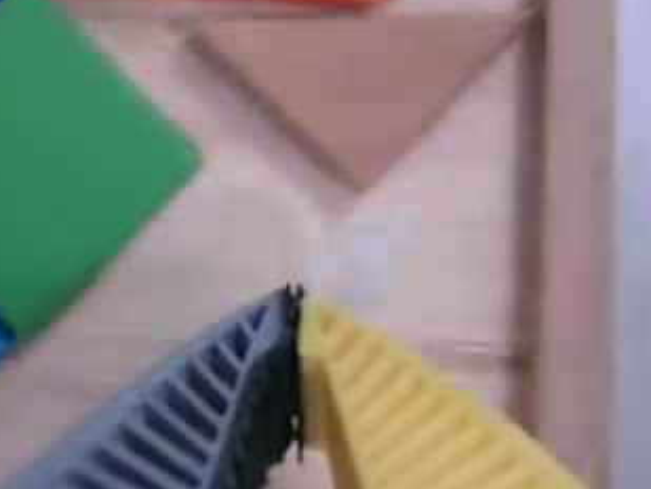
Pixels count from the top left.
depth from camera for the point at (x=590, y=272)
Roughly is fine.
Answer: 14 cm
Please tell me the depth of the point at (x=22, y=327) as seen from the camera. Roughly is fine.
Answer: 14 cm
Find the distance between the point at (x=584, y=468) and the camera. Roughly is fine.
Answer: 14 cm
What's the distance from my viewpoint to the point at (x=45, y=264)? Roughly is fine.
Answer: 14 cm
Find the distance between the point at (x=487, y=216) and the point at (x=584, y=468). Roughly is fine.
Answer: 4 cm
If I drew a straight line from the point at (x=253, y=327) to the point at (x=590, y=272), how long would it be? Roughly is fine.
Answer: 5 cm
